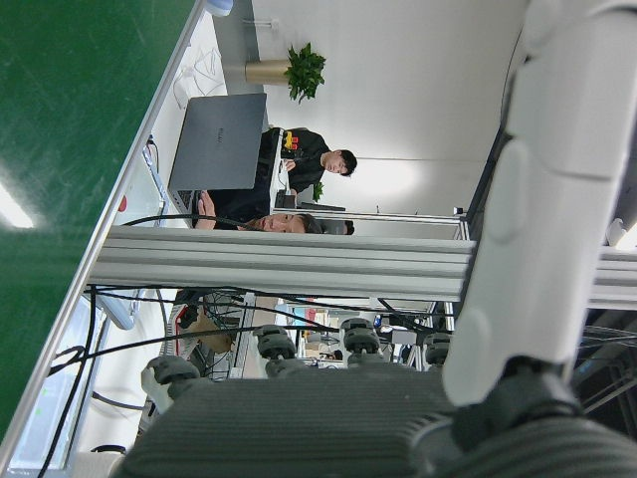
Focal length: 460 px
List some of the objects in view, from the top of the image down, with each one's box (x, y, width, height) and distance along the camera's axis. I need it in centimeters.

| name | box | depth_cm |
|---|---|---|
| gray laptop | [168, 94, 98, 119] | 119.9 |
| silver aluminum beam | [89, 226, 548, 84] | 46.2 |

